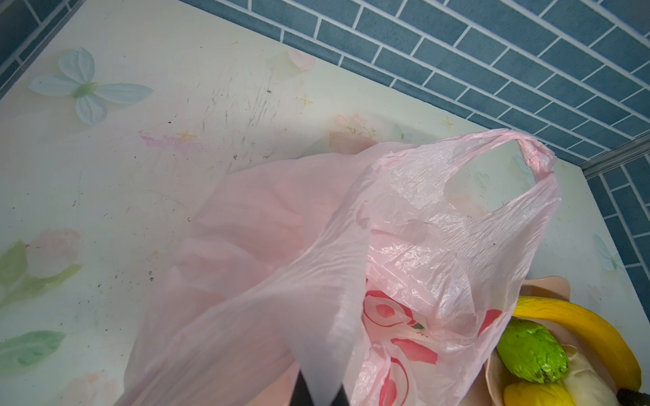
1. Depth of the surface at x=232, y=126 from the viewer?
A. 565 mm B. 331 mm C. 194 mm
B
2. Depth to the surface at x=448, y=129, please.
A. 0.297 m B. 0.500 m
B
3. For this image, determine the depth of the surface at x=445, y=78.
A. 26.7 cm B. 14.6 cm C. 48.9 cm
C
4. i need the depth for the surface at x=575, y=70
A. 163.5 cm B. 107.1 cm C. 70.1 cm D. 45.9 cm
D
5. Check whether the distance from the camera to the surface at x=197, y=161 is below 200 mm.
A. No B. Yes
A
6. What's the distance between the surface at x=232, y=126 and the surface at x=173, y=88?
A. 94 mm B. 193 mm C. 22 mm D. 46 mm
A
